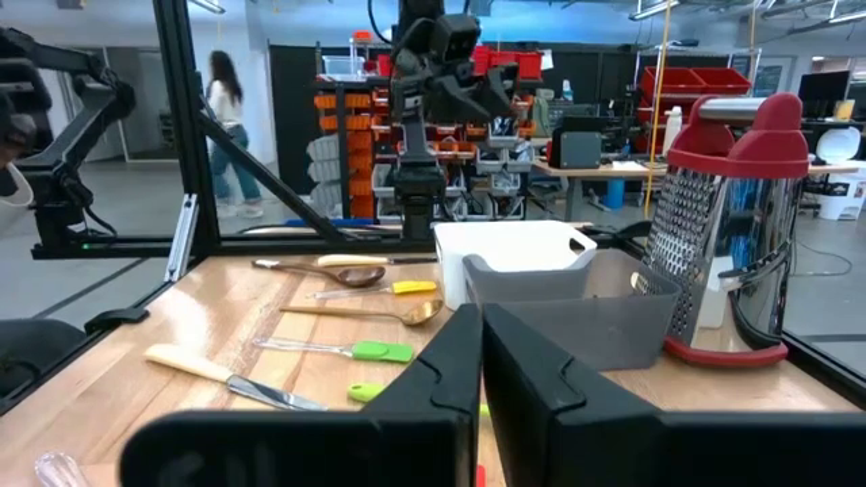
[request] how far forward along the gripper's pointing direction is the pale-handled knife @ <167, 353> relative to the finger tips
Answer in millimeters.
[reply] Still 233 mm.
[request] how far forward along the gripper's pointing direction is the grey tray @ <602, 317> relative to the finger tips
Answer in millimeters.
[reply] Still 255 mm.
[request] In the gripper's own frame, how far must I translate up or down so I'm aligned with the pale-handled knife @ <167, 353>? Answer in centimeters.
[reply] Move the gripper 17.0 cm down.
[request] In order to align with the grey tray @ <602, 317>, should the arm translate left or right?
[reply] Should be right.
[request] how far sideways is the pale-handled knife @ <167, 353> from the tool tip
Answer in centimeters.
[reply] It's 24.9 cm left.
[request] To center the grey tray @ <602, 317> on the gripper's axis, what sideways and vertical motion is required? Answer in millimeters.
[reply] Move 142 mm right and 145 mm down.
